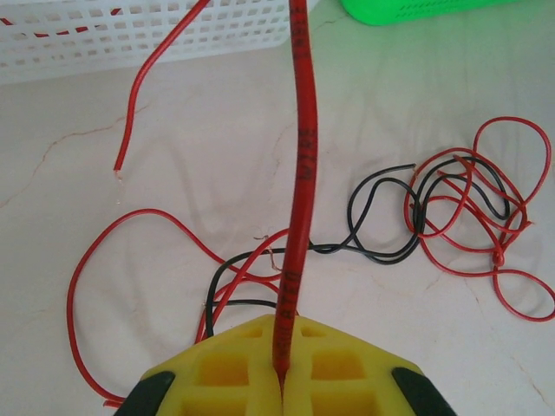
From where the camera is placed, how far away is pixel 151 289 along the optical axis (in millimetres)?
220

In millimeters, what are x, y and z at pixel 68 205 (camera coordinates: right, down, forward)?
(-139, -1, 224)

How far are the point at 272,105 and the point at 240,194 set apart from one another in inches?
3.29

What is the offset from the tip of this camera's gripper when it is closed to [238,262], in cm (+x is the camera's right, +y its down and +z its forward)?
(-2.9, 0.3, 14.3)

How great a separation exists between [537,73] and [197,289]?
41.1 centimetres

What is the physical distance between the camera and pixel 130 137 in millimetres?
248

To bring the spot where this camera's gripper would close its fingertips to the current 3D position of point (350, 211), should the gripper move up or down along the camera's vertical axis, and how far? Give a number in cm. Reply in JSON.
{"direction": "up", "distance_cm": 3.1}

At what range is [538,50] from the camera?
37.5 centimetres

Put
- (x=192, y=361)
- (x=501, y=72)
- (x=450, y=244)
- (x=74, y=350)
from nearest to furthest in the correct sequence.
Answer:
1. (x=192, y=361)
2. (x=74, y=350)
3. (x=450, y=244)
4. (x=501, y=72)

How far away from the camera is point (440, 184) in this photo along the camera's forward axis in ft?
0.957

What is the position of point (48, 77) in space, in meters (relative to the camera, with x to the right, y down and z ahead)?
(-0.161, -0.091, 0.236)

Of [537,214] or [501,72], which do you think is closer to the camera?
[537,214]

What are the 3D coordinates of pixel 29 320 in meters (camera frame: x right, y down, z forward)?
(-0.147, 0.067, 0.200)

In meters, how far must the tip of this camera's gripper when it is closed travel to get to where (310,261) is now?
0.155

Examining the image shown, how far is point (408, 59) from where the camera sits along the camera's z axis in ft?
1.082

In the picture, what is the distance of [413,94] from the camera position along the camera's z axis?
0.317m

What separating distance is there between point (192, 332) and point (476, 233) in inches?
9.39

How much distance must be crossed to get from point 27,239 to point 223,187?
0.423ft

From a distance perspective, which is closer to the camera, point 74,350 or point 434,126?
point 74,350

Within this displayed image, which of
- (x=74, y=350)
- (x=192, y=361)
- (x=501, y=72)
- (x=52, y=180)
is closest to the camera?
(x=192, y=361)

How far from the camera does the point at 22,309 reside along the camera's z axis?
0.201 m

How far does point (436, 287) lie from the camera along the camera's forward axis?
261 mm

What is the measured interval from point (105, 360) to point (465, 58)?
411 mm

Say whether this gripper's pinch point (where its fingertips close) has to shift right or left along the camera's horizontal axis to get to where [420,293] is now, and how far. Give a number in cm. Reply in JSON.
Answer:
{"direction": "right", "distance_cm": 10.6}

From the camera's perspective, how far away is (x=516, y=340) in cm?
26.2

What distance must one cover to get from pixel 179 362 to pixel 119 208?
7.40 inches

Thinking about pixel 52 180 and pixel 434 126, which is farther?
pixel 434 126
